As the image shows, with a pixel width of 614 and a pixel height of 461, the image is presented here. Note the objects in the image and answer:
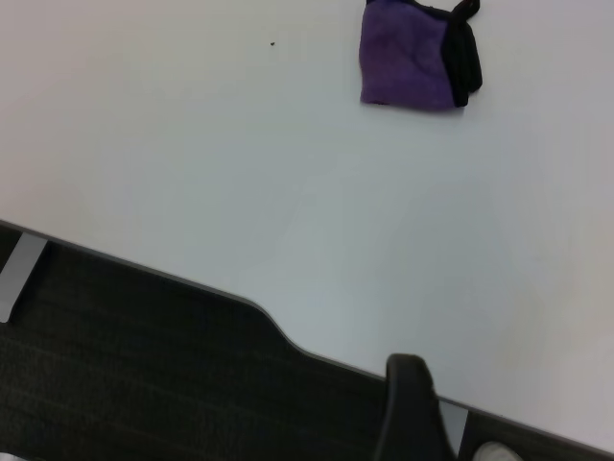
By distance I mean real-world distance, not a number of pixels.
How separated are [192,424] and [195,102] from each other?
3.033 feet

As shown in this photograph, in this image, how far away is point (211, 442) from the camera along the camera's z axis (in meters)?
1.26

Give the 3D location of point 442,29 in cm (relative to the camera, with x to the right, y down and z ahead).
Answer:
(12.9, -18.8, 53.7)

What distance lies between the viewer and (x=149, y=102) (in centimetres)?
53.5

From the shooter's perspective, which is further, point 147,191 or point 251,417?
point 251,417

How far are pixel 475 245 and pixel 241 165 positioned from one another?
209 mm

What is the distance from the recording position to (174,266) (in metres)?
0.48

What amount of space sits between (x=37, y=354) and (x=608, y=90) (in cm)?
126.2

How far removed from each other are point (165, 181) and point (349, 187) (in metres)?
0.16

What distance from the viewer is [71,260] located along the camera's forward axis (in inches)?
55.72

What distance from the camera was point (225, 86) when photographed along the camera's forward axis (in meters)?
0.54

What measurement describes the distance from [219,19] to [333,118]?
15.4cm

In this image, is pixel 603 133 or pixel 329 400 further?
pixel 329 400

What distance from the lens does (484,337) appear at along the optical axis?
453 mm

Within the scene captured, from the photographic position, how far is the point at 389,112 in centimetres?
52.6

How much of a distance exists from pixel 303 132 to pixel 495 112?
0.563 feet

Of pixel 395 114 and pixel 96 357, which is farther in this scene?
pixel 96 357

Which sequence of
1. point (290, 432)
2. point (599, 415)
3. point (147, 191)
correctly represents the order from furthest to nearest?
point (290, 432), point (147, 191), point (599, 415)

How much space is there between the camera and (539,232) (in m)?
0.48

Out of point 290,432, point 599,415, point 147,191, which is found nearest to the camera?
point 599,415

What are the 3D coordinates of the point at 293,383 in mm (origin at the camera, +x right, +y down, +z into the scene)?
(-19, 328, 1293)

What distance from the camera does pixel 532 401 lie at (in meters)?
0.44

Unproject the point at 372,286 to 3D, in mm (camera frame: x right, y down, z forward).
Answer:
(57, 41, 469)
